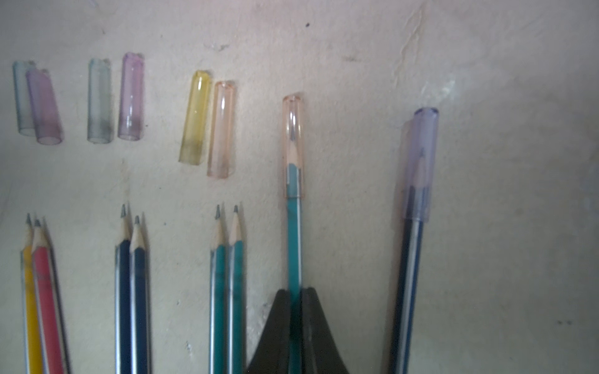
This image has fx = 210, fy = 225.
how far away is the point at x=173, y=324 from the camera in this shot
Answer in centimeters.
11.0 cm.
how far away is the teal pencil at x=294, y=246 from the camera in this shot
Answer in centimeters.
10.1 cm.
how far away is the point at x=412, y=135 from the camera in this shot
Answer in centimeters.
10.2 cm.
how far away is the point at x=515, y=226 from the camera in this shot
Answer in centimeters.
9.2 cm.
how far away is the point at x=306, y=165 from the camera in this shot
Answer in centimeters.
10.8 cm.
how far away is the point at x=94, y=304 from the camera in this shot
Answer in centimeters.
11.8 cm.
